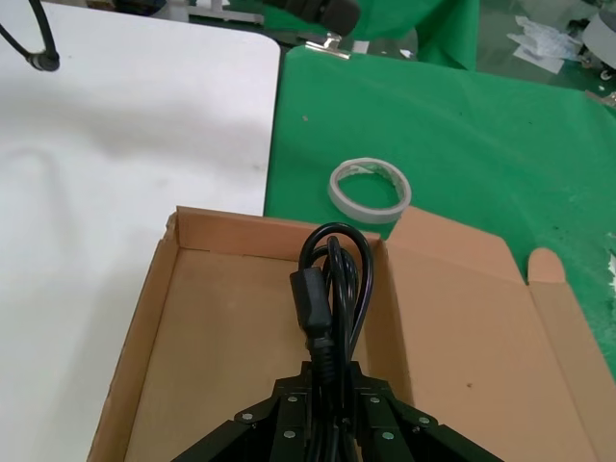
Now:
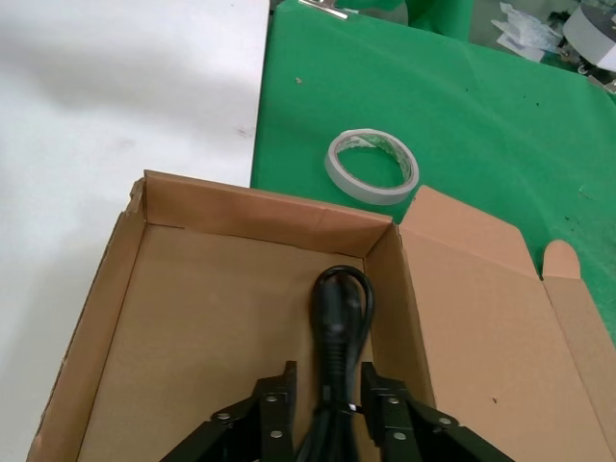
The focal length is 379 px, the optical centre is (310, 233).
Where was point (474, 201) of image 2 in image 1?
[465, 216]
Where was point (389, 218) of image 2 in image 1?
[378, 236]
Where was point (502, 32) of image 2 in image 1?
[519, 44]
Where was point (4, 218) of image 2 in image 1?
[71, 248]
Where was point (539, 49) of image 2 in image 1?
[558, 58]
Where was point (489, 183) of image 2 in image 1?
[480, 199]
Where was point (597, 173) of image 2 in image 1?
[588, 184]
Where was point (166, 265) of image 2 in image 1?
[195, 280]
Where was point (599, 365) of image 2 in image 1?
[580, 360]
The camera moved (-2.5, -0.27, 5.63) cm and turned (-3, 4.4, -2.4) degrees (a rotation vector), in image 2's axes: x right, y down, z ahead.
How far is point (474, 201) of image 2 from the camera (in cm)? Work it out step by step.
Match in image 1: (465, 216)
Lens distortion: small
With the camera's turn undone = (465, 216) rotated by (3, -4.4, 2.4) degrees = (433, 203)
Parallax in x = 433 - 474 = -41 px
Pixels from centre = 433 - 310 = 123 px
Depth = (focal length * move right - pixels from centre * move ahead) / parallax = (379 * (-2.5) - 123 * 5.63) / (-41) = (-947.5 - 692.49) / (-41) = -1639.99 / (-41) = 40.0 cm
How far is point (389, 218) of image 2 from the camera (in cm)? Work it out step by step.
Match in image 1: (378, 236)
Lens distortion: small
With the camera's turn undone = (378, 236) rotated by (3, -4.4, 2.4) degrees = (349, 218)
Parallax in x = 349 - 389 = -40 px
Pixels from centre = 349 - 310 = 39 px
Depth = (focal length * move right - pixels from centre * move ahead) / parallax = (379 * (-2.5) - 39 * 5.63) / (-40) = (-947.5 - 219.57) / (-40) = -1167.07 / (-40) = 29.2 cm
